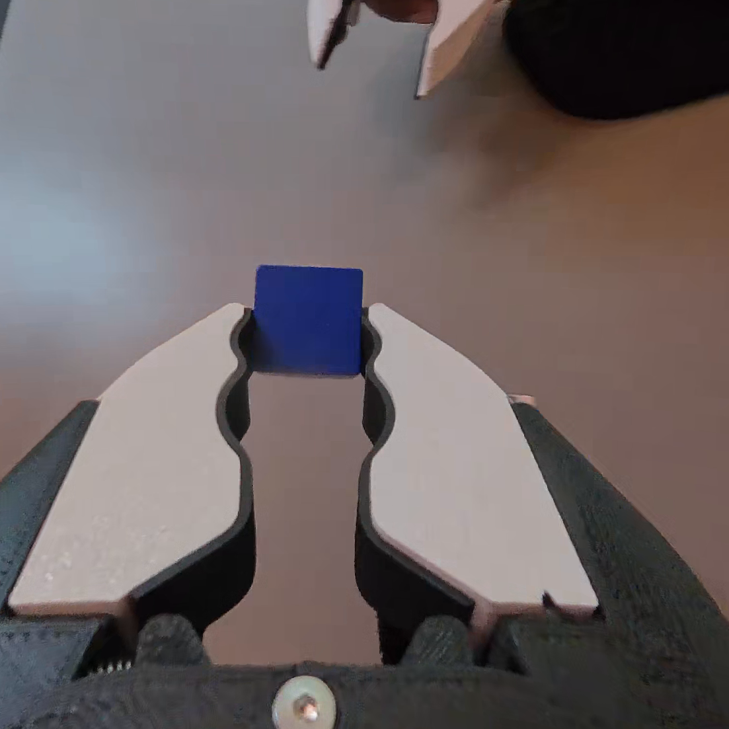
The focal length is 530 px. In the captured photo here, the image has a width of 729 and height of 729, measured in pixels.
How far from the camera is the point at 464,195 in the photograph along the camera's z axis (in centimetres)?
33.8

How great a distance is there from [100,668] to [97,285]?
292 mm

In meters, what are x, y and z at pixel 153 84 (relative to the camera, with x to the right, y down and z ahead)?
(-0.149, -0.197, 0.354)

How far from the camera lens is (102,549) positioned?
0.217 feet

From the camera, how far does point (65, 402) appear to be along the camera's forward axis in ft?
0.926

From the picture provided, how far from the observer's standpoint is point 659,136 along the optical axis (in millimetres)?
359

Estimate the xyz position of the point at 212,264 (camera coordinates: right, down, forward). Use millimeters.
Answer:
(-94, -61, 314)

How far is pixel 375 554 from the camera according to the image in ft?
0.240

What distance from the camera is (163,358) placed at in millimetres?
101

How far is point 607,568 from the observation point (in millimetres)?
72

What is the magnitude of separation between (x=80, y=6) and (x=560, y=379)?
16.97 inches

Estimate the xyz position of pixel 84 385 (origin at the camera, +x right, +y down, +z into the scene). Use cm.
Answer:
(-15.9, 1.2, 28.6)

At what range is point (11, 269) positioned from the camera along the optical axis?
0.305 meters

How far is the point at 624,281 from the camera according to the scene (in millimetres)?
326
